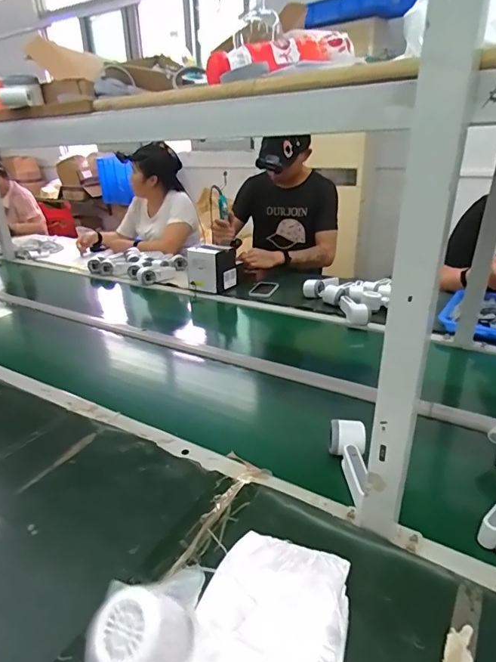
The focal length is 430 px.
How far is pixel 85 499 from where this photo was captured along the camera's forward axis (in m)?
0.631

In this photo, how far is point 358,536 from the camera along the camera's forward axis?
1.787 ft

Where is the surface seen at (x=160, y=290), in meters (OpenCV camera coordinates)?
(-0.334, -0.153, 1.624)

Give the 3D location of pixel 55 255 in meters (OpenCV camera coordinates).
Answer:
(-0.943, -0.366, 2.078)

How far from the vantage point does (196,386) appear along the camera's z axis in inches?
93.72

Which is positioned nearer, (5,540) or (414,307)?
(414,307)

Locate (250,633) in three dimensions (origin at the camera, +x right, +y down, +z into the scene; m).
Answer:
(0.002, 0.290, 0.398)

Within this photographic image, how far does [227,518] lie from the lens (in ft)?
1.915

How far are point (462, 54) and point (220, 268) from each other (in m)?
1.149

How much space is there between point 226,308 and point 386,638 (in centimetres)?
123.6

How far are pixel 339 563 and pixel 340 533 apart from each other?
2.67 inches

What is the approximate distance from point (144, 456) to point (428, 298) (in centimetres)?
51.5

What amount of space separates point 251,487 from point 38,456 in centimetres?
38.6

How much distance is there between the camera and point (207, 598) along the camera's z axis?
1.462ft

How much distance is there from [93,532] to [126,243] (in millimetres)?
1624

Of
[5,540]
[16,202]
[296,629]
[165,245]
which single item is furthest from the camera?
[16,202]

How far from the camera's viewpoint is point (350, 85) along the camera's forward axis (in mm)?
424

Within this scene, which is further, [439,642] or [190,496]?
[190,496]

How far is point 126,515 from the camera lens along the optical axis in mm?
597

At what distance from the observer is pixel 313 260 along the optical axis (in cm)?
170.5

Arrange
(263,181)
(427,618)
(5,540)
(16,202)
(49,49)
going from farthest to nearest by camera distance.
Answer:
(16,202) > (263,181) > (49,49) > (5,540) > (427,618)

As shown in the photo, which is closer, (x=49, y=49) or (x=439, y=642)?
(x=439, y=642)

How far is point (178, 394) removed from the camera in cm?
239.7
